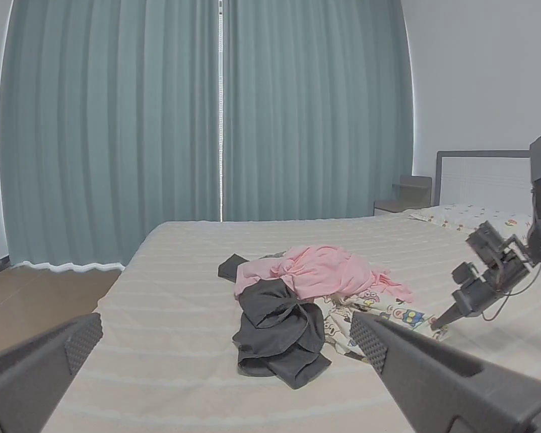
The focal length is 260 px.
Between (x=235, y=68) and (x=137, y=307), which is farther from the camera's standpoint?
(x=235, y=68)

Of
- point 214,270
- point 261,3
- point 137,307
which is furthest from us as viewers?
point 261,3

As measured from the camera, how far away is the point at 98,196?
1530 mm

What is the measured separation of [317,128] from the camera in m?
1.831

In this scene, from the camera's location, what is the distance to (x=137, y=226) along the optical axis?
1.639m

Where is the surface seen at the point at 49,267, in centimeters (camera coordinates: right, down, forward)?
(-166.0, 44.3, 154.6)

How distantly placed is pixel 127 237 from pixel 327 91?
5.857 ft

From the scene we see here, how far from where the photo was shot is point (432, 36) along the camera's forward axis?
164.1 centimetres

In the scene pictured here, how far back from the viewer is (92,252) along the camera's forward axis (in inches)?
63.08

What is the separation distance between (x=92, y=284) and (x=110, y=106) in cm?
121.0

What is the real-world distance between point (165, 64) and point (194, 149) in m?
0.631

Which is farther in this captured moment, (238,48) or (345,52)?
(345,52)

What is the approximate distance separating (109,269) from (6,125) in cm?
135.3

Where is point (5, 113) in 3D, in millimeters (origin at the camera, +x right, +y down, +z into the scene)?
(-1905, -724, 1192)

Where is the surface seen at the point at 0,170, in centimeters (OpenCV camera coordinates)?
(-197.3, -29.4, 126.4)

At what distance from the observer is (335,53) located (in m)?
1.751

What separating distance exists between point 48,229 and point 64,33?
1.460 m

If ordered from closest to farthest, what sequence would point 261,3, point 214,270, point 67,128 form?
point 214,270 < point 67,128 < point 261,3

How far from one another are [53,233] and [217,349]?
1.776 m

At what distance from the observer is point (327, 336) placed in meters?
0.499

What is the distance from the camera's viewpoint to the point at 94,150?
1.460 m

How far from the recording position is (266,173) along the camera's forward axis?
5.889 feet

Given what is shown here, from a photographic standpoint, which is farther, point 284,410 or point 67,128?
point 67,128
